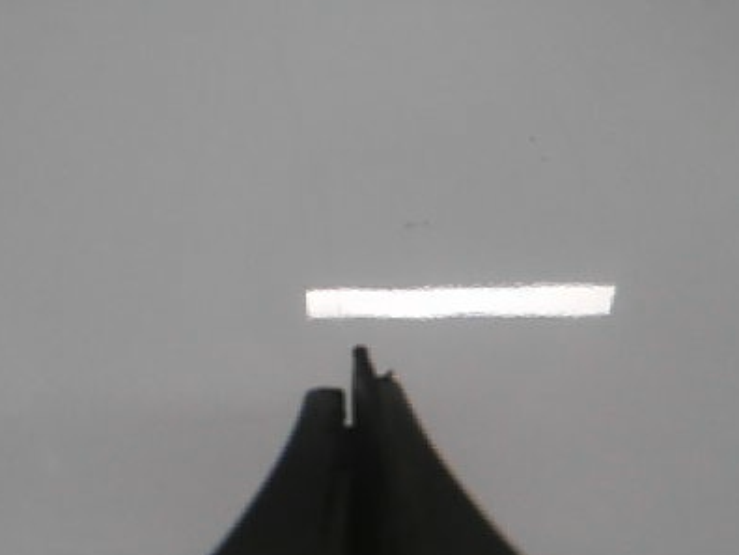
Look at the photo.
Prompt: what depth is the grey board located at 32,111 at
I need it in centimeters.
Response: About 33.8 cm

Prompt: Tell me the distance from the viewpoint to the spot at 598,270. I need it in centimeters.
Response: About 32.8 cm

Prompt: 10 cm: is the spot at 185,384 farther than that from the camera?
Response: Yes

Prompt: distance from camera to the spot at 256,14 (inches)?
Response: About 13.3 in

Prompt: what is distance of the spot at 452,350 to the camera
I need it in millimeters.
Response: About 328 mm

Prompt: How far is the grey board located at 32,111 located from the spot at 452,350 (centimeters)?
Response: About 17.9 cm

